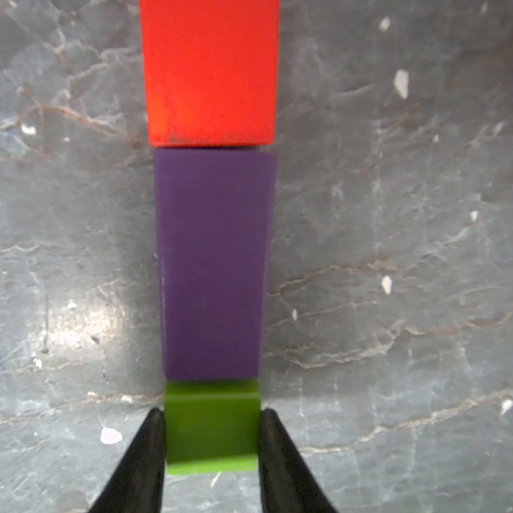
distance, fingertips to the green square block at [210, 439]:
1.1 cm
